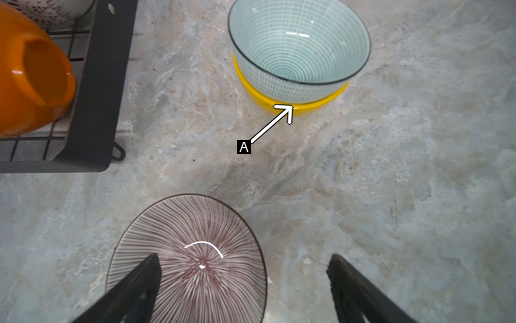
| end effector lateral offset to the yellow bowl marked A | Right 0.04 meters. |
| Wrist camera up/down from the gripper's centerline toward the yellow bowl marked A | Up. |
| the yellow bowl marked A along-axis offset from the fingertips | 0.09 meters. |
